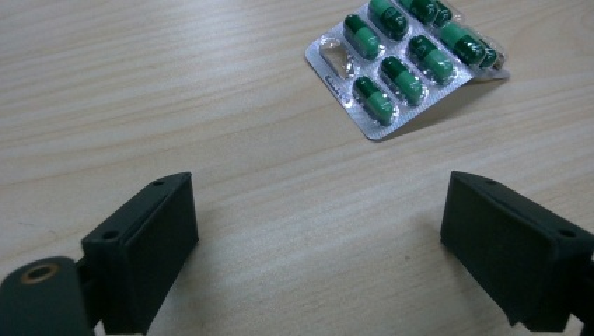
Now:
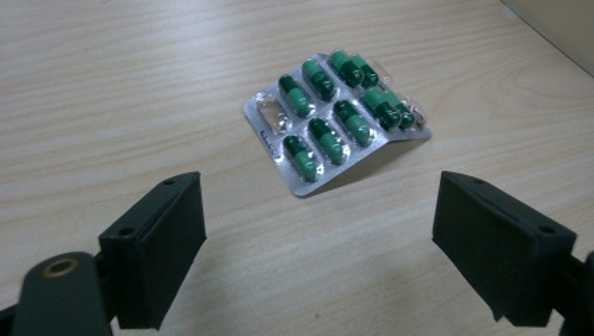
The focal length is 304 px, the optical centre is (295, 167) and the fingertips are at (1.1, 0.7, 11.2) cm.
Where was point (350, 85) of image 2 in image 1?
[422, 22]
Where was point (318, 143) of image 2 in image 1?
[393, 83]
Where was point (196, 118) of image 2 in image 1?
[257, 66]
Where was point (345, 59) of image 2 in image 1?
out of view
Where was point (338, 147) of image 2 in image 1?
[417, 85]
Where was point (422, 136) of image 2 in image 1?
[502, 76]
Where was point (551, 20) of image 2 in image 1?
out of view
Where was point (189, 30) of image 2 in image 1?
out of view
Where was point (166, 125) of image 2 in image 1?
[226, 74]
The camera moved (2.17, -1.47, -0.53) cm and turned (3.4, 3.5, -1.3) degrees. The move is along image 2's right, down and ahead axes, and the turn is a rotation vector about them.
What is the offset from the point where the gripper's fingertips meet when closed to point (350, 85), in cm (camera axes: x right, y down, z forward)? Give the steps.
Match in image 1: (422, 22)
Lens distortion: small
Corrected for the turn = (422, 22) rotated by (-3.4, -3.5, 1.3) degrees = (401, 49)
Disparity in x = 401 − 350 = 51 px
Pixels from centre = 401 − 295 = 106 px
Depth = (focal length × move right − pixels from centre × move ahead) / disparity = (304 × 2.17 − 106 × (-0.53)) / 51 = (659.68 − (-56.18)) / 51 = 715.86 / 51 = 14.0 cm
Right of the camera = (x − centre x) × depth / focal length = (350 − 295) × 14.0 / 304 = 2.5 cm
Down from the camera = (y − centre y) × depth / focal length = (85 − 167) × 14.0 / 304 = -3.8 cm
Offset = (right, down, depth) − fingertips = (2.5, -3.8, 14.0) − (1.1, 0.7, 11.2) = (1.4, -4.5, 2.8) cm
If I closed now, would that point be between the fingertips? no
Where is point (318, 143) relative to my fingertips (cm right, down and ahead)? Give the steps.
Match in image 1: (393, 83)
Lens distortion: small
Corrected for the turn = (393, 83) rotated by (-3.4, -3.5, 1.3) degrees = (373, 105)
Disparity in x = 373 − 318 = 55 px
Pixels from centre = 373 − 295 = 78 px
Depth = (focal length × move right − pixels from centre × move ahead) / disparity = (304 × 2.17 − 78 × (-0.53)) / 55 = (659.68 − (-41.34)) / 55 = 701.02 / 55 = 12.7 cm
Right of the camera = (x − centre x) × depth / focal length = (318 − 295) × 12.7 / 304 = 1.0 cm
Down from the camera = (y − centre y) × depth / focal length = (143 − 167) × 12.7 / 304 = -1.0 cm
Offset = (right, down, depth) − fingertips = (1.0, -1.0, 12.7) − (1.1, 0.7, 11.2) = (-0.1, -1.7, 1.5) cm
If I closed now, would that point be between the fingertips? no
